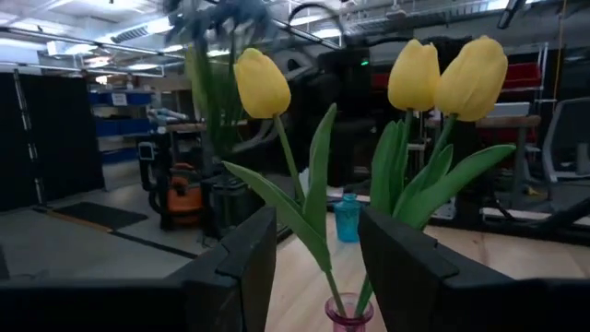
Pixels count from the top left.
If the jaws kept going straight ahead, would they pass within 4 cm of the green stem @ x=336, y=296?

No.

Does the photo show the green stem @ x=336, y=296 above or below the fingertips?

Below.

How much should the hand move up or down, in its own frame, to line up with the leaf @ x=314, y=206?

Down 3.7 cm.

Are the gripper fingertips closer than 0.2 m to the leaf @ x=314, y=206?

Yes.

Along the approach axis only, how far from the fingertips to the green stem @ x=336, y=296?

Approximately 7.4 cm.

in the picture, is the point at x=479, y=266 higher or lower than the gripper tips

Lower.

